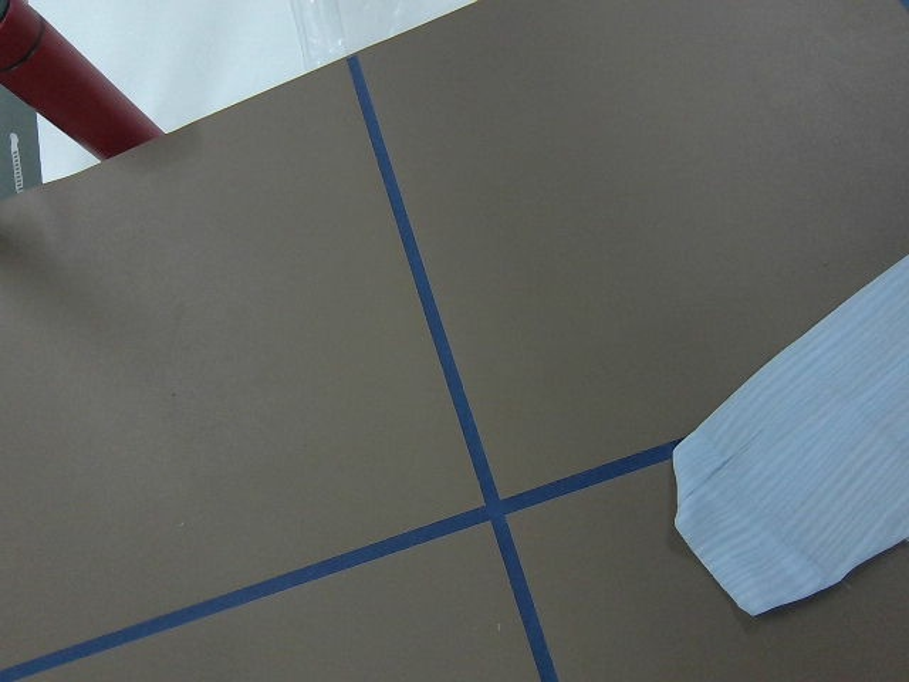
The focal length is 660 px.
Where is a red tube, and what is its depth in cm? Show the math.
Pixel: (46, 71)
Edge pixels: (41, 114), (90, 63)
Span in pixels = √((90 − 41)² + (114 − 63)²) = 71 px
Actual span ≈ 6.1 cm
Distance from the camera = focal length × actual span ÷ span in pixels = 660 × 6.1 ÷ 71 = 56.7 cm
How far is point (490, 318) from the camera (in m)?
0.471
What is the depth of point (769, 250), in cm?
44.2
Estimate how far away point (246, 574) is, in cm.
45.5
